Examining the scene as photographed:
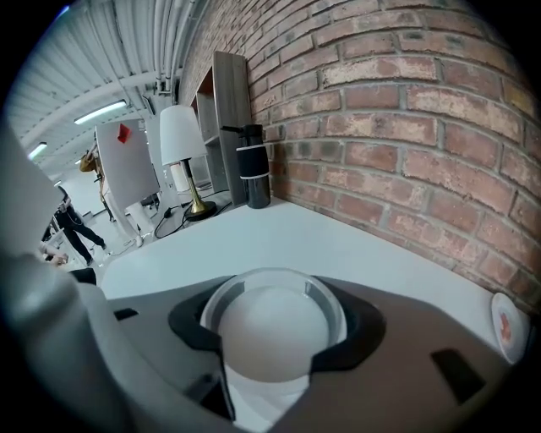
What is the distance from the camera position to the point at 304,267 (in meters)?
0.21

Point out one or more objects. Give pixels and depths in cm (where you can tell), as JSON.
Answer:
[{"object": "black cylinder", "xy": [254, 173], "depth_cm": 35.3}, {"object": "cup", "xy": [272, 326]}]

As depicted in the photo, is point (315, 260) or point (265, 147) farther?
point (265, 147)

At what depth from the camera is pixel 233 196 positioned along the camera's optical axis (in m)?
0.49

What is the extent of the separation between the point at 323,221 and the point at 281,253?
0.15m

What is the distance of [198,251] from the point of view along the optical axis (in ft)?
0.84

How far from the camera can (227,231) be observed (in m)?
0.32

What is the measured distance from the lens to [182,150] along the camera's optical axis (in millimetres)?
304

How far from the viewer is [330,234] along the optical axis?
27.3 centimetres

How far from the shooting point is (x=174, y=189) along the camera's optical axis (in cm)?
89.1

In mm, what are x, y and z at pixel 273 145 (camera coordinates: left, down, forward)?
(-2, -237, 401)

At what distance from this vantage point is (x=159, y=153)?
1054 mm

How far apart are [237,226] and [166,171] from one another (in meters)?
0.97

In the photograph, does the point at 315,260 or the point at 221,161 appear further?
the point at 221,161

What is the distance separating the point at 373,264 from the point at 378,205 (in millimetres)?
121

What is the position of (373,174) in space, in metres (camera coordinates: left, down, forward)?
(-0.202, -0.081, 0.212)

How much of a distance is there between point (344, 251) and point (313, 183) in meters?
0.20

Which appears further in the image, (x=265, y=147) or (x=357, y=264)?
(x=265, y=147)
